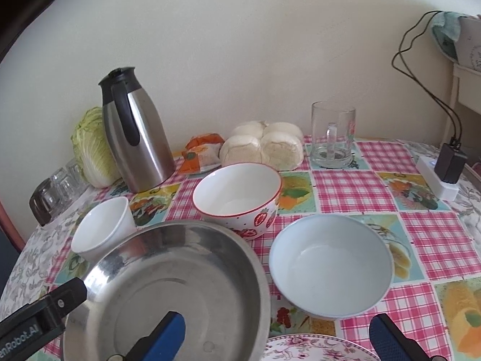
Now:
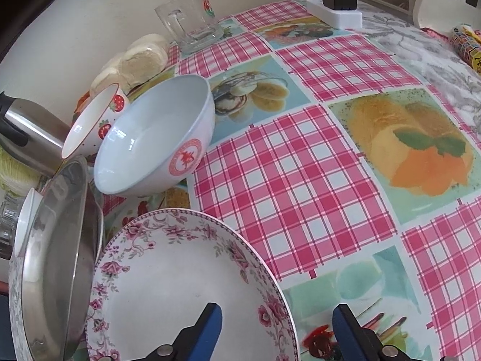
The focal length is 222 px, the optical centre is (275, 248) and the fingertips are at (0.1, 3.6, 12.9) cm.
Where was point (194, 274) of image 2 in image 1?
out of view
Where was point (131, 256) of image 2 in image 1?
[276, 357]
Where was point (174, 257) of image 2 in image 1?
out of view
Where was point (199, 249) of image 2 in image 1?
out of view
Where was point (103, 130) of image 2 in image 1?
[260, 216]
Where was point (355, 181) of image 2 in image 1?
[441, 345]
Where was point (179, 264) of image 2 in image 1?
out of view
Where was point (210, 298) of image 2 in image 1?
out of view
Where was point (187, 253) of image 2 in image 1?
out of view
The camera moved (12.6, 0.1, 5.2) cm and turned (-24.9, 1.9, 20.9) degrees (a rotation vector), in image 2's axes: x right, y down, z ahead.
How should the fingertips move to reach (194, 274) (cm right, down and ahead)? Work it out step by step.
In image 1: out of view, so can't triangulate
Depth by eye ≈ 14.0 cm
Right of the camera ≈ -5.4 cm
Down from the camera ≈ 1.7 cm
Offset = (right, down, depth) - fingertips = (-5.4, 1.7, 14.0) - (0.1, 3.6, 12.9) = (-5.5, -1.9, 1.1) cm
Between the fingers? no
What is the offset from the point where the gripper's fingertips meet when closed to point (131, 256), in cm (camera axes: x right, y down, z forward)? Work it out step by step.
In image 1: (276, 357)
Lens distortion: too large to triangulate
Depth by eye ≈ 14.7 cm
Right of the camera ≈ -11.2 cm
Down from the camera ≈ 0.6 cm
Offset = (right, down, depth) - fingertips = (-11.2, 0.6, 14.7) - (0.1, 3.6, 12.9) = (-11.3, -3.0, 1.8) cm
Between the fingers? no
